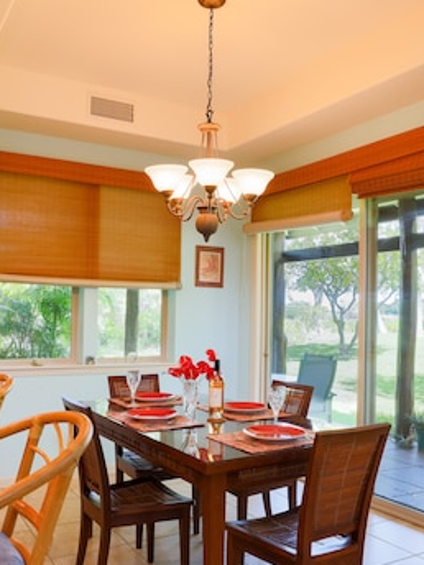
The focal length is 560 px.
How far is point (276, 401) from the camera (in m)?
2.670
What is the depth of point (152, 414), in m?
2.711
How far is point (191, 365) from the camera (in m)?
2.807
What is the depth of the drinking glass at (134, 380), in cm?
301.8
